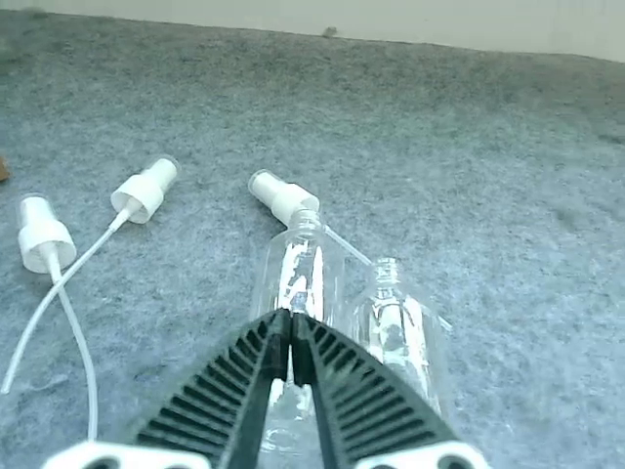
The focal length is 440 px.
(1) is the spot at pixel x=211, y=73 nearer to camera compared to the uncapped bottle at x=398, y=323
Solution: nope
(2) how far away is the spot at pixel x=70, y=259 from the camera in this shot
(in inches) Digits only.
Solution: 8.8
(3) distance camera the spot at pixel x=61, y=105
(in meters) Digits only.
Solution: 0.315
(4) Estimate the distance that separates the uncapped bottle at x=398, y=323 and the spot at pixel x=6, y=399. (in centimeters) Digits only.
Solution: 16.5
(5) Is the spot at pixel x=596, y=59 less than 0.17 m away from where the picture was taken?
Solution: nope
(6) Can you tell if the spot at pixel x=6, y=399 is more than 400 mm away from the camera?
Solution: nope
